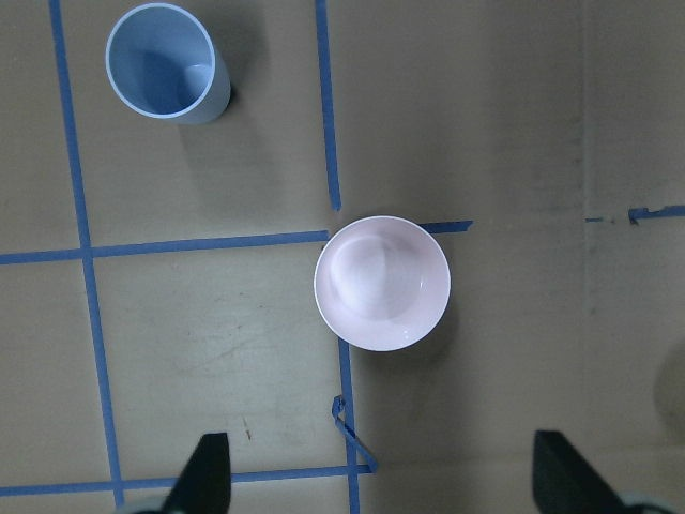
the depth at the spot at pixel column 165, row 135?
A) 80.9 centimetres
B) 141.9 centimetres
C) 46.1 centimetres

C

How far away from the viewer does the spot at pixel column 317, row 336 sit?
A) 97.4 centimetres
B) 48.6 centimetres

B

How far into the scene is the spot at pixel column 335, row 485, counting from the camera?
A) 50.6 centimetres
B) 14.0 centimetres
C) 26.6 centimetres
D) 96.0 centimetres

A

